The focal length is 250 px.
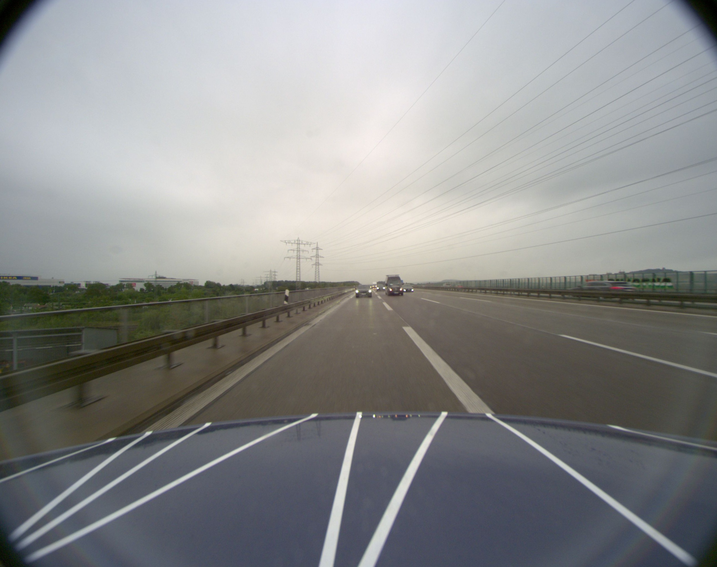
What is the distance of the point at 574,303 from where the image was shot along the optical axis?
55.8 ft

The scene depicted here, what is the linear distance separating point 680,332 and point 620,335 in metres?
2.09

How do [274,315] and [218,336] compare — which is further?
[274,315]

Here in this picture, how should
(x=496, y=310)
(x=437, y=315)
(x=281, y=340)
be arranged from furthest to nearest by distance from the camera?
1. (x=496, y=310)
2. (x=437, y=315)
3. (x=281, y=340)

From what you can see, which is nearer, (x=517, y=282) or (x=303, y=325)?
(x=303, y=325)

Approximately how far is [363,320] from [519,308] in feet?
33.2

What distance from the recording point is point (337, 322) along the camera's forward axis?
36.2ft

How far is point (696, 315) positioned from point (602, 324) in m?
5.05

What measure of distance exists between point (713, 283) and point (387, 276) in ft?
108

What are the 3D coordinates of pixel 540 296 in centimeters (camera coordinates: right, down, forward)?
(1435, 77, 2000)

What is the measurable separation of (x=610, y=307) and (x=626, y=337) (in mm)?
9337

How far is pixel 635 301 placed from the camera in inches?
508

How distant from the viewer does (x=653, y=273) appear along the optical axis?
30.0 metres

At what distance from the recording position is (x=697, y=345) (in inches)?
244

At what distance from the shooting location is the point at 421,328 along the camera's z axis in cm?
946

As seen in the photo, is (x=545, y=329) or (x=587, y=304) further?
(x=587, y=304)

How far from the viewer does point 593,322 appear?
9.84 m

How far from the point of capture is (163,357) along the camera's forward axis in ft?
12.7

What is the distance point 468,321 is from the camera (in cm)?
1117

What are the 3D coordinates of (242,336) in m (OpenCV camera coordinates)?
(-3.22, 1.39, 6.93)

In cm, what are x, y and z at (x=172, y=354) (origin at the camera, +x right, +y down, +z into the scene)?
(-300, 109, 403)

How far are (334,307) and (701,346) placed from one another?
1528 centimetres

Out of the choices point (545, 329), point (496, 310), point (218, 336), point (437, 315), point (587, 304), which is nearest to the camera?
point (218, 336)
